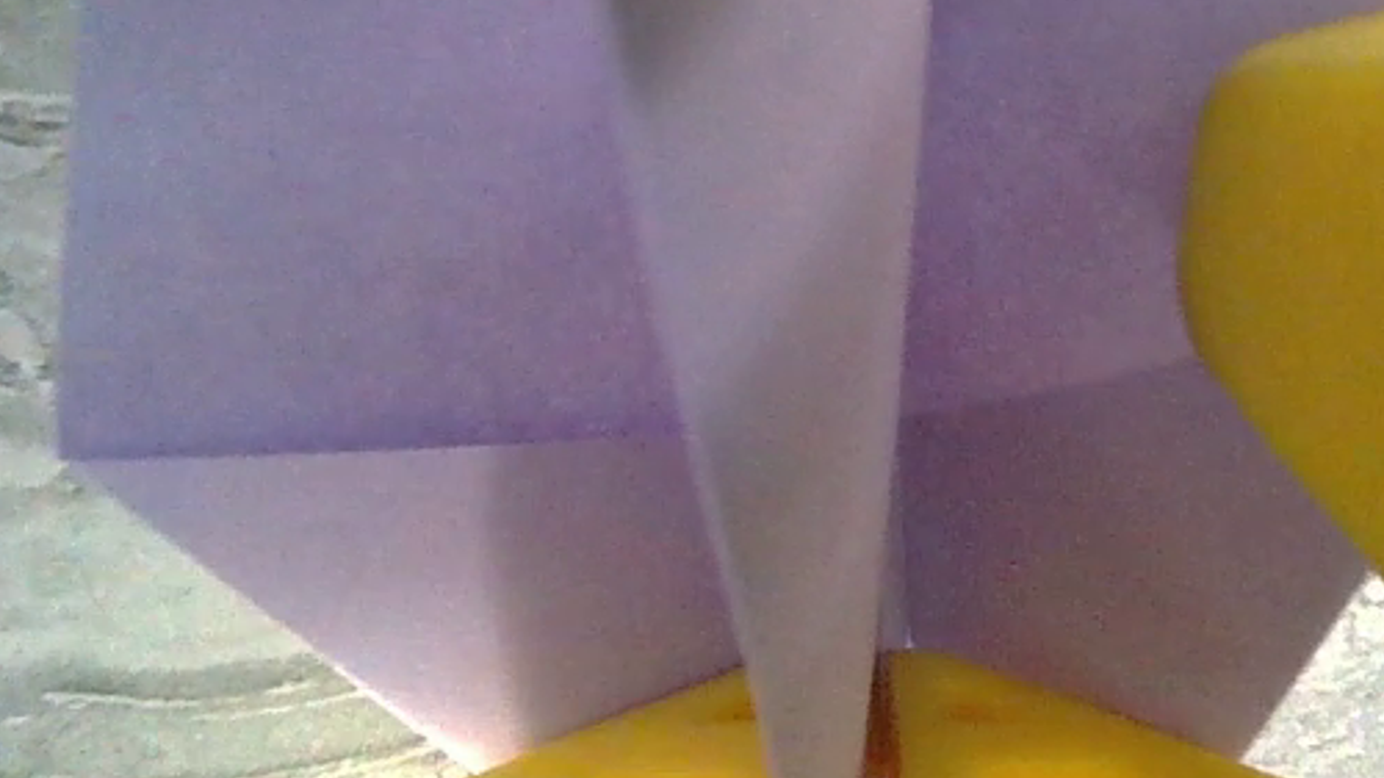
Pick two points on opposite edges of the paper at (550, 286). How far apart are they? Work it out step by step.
Physical size ≈ 6.9 cm
Endpoints: (67, 286), (1172, 286)
Size in the image = 1172 - 67 = 1105 px
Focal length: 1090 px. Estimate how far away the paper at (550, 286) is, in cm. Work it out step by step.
Distance = focal length × physical size / size in the image = 1090 × 6.9 / 1105 = 6.8 cm
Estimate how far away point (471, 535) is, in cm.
7.2
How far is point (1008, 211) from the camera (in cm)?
6.4
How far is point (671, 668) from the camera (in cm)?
7.7
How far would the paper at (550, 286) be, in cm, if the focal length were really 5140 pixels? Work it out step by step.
Distance = focal length × physical size / size in the image = 5140 × 6.9 / 1105 = 32.1 cm
